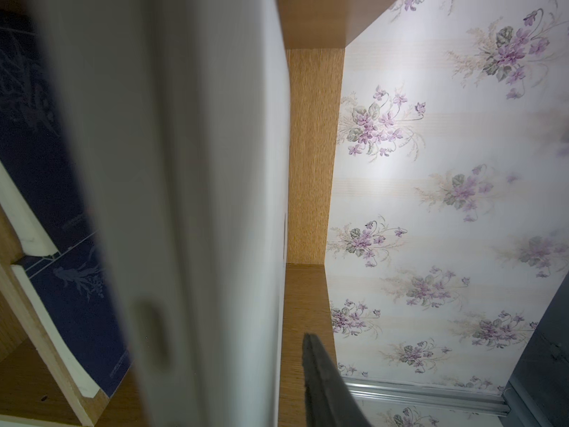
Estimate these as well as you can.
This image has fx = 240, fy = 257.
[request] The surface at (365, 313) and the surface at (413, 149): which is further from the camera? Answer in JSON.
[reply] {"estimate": "surface at (365, 313)"}
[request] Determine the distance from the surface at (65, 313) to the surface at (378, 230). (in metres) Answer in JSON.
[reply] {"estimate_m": 0.517}
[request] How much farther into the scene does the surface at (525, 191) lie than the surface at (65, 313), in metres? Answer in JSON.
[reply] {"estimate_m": 0.307}
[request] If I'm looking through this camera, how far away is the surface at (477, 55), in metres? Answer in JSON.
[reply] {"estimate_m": 0.396}
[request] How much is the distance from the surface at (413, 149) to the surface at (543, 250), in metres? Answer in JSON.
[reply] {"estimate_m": 0.355}
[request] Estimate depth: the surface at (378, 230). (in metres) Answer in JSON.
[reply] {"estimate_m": 0.533}
